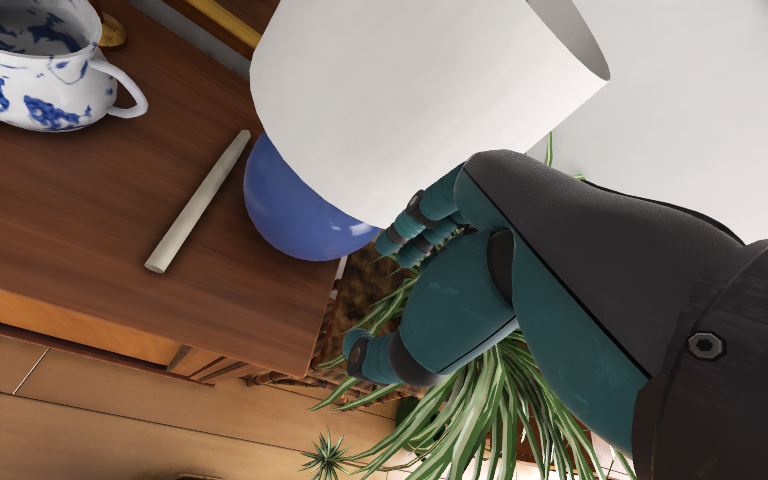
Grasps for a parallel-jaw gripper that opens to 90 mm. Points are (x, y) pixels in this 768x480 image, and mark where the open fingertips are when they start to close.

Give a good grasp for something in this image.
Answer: [[192, 185], [221, 199]]

